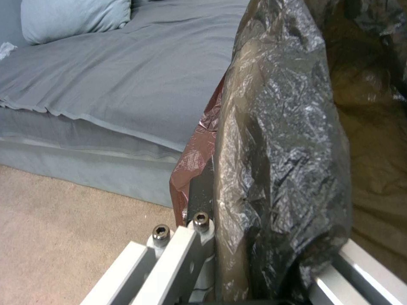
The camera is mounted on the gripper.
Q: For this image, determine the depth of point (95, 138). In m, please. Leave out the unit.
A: 0.515
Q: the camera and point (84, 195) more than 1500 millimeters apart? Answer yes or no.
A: no
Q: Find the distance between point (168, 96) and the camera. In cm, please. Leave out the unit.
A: 42.2
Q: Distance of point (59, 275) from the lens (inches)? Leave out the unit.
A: 22.9
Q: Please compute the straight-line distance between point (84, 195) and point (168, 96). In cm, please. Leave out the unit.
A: 52.9
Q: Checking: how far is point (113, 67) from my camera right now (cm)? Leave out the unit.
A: 58.3
